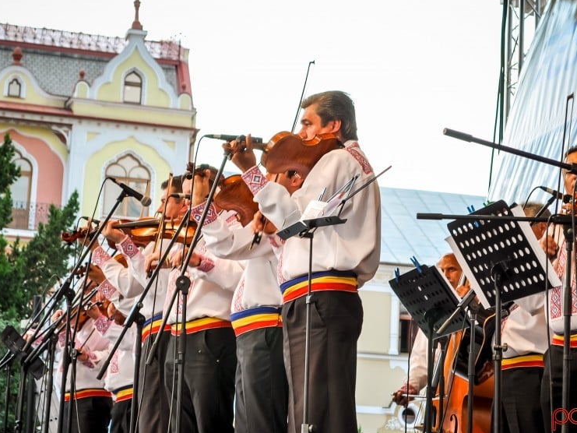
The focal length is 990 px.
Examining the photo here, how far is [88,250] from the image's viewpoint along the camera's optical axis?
20.4 feet

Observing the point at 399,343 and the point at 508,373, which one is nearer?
the point at 508,373

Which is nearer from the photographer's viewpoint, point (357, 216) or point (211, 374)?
point (357, 216)

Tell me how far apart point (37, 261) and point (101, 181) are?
652 cm

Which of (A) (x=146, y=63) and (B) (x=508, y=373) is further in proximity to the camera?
(A) (x=146, y=63)

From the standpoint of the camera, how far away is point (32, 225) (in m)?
21.9

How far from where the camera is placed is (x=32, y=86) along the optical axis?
23.0m

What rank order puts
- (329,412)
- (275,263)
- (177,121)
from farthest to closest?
(177,121)
(275,263)
(329,412)

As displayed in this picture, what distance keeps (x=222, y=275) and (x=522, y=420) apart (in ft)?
6.08

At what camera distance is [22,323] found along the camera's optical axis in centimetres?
1395

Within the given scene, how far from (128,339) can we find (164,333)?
1.19 meters

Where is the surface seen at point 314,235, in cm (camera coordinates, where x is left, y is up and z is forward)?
(-12, -9, 462)

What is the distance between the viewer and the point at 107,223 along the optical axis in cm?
628

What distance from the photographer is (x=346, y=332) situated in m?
4.54

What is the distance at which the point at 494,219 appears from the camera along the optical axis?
14.1ft

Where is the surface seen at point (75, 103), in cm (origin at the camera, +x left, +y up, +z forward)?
(488, 260, 2284)

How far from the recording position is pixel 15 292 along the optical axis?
14697 millimetres

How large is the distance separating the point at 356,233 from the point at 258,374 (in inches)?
38.3

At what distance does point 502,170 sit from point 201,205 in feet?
12.1

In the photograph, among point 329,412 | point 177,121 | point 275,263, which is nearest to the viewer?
point 329,412

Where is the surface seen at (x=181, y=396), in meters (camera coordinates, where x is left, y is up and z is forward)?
(0.55, -0.92, 5.09)

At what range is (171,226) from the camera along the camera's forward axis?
6184 mm

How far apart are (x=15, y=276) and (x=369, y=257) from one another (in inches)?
443
